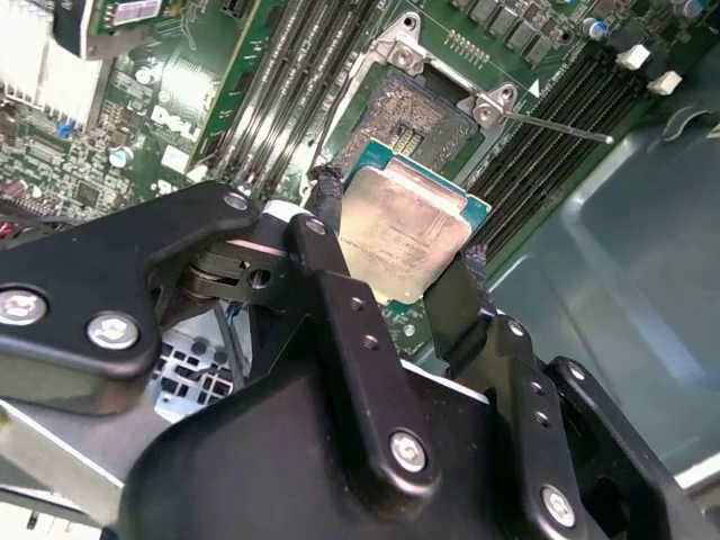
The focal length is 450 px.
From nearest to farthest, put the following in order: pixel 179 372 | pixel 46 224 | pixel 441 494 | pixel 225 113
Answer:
pixel 441 494 < pixel 225 113 < pixel 46 224 < pixel 179 372

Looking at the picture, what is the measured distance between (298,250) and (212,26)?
0.489 feet

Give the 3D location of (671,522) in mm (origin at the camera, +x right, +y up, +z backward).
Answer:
(55, -45, -78)

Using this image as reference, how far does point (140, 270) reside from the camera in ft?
0.239

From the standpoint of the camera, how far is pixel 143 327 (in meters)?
0.064

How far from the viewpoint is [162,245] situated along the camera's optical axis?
0.263 feet

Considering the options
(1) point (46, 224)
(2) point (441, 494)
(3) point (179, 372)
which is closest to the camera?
(2) point (441, 494)

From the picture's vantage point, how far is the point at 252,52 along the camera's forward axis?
18.5 cm

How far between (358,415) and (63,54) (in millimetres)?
219

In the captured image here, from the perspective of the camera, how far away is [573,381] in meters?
0.108

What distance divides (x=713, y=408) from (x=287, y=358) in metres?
0.128

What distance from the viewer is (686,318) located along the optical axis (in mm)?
153

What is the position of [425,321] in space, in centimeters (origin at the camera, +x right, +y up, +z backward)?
(4.4, -3.4, -28.8)

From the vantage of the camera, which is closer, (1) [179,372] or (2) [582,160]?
(2) [582,160]

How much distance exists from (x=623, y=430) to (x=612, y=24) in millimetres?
176

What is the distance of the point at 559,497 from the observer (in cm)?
6.8

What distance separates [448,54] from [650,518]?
185mm

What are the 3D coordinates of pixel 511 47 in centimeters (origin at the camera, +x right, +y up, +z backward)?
(6.8, 9.8, -19.7)

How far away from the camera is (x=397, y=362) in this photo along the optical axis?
3.04 inches

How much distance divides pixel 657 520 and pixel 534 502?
33mm

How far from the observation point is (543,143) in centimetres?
21.8

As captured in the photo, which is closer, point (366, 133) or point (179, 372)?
point (366, 133)

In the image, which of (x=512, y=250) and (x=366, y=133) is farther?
(x=512, y=250)
